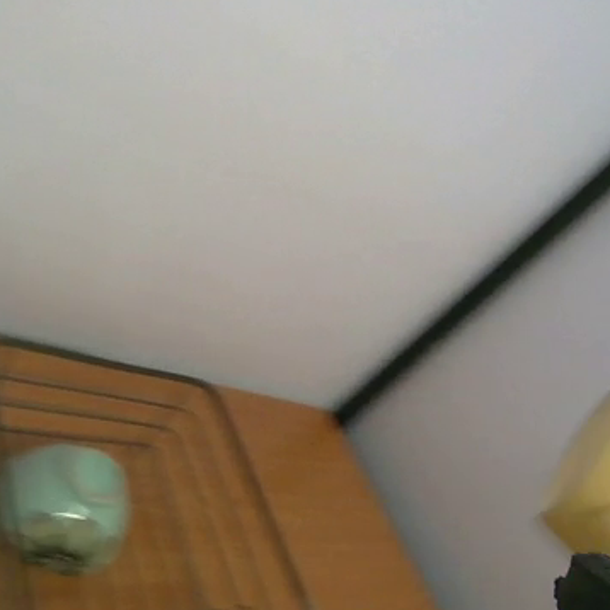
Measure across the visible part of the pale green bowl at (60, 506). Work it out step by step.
Physical span: about 10.0 cm
Edges: (57, 443), (57, 568)
Span in the image = 568 - 443 = 125 px
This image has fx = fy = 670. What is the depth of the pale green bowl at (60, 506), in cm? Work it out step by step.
Depth = focal length * physical span / span in the image = 670 * 10.0 / 125 = 53.6 cm
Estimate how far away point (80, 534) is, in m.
0.523
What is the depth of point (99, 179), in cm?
62.6
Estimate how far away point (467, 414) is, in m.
0.955
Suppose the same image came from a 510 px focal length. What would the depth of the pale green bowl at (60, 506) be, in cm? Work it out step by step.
Depth = focal length * physical span / span in the image = 510 * 10.0 / 125 = 40.8 cm
